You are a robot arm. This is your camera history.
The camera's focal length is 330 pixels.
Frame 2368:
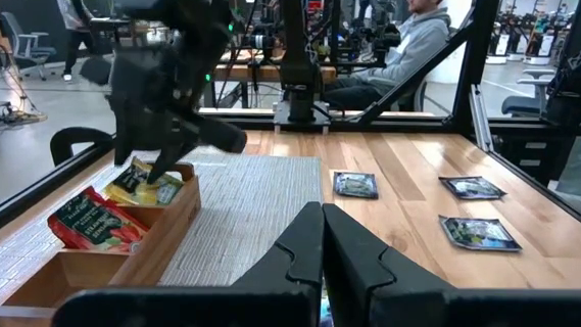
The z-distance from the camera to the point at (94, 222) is 32.2 centimetres.
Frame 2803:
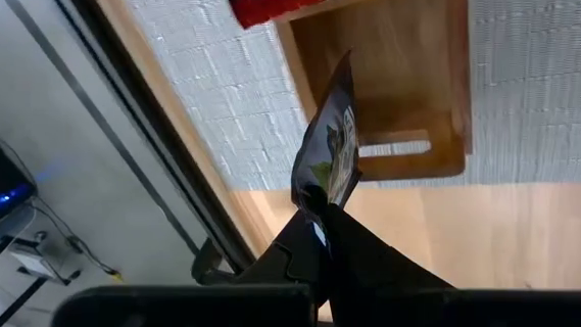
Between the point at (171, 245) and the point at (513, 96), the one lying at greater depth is the point at (171, 245).
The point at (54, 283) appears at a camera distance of 270.5 centimetres.
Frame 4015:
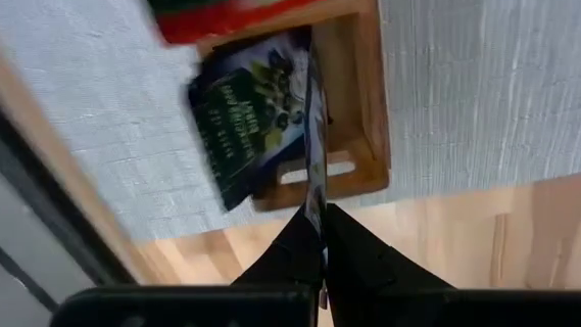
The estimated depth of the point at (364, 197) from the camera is 24.2 centimetres.
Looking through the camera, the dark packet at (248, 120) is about 14.6 centimetres away.
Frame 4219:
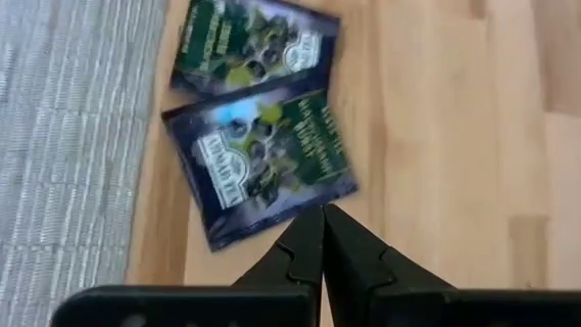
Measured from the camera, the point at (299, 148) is 16.7 centimetres away.
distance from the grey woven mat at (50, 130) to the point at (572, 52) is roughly 33.4 centimetres
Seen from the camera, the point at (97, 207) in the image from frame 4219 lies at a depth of 13.9 centimetres.
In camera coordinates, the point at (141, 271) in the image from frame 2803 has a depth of 230.5 centimetres.
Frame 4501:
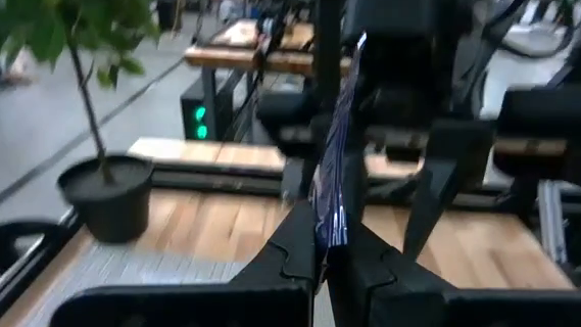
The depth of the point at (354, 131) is 20.4 centimetres.
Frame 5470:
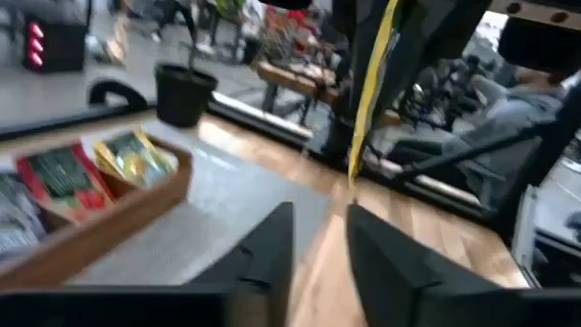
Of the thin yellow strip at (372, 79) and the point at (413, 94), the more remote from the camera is the point at (413, 94).
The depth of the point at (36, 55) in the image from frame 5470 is 307.1 centimetres.
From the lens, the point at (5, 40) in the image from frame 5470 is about 354.0 centimetres away.
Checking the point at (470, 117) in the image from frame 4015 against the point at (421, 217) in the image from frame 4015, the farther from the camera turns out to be the point at (421, 217) in the image from frame 4015.
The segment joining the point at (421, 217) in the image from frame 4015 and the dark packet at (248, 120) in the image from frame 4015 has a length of 16.9 centimetres.
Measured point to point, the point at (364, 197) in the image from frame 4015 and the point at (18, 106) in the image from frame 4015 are 23.4 centimetres apart.
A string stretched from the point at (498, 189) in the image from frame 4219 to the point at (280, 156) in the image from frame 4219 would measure 14.0 centimetres.
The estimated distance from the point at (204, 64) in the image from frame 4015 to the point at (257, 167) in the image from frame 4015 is 5.0 centimetres.
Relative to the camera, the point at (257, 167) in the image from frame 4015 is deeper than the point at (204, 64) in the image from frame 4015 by 2.1 centimetres.
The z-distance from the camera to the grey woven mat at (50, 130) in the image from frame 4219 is 13.8 centimetres.
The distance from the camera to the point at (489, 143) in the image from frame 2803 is 19.8 centimetres.
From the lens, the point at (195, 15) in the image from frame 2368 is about 31.5 centimetres away.
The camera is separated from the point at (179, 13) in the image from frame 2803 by 21.7 centimetres.
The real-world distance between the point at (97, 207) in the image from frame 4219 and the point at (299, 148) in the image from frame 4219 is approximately 9.3 centimetres.
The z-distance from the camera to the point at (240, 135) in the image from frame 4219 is 15.9 centimetres.
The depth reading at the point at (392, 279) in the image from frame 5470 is 7.0 centimetres.
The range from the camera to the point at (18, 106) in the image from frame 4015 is 20.8 centimetres.
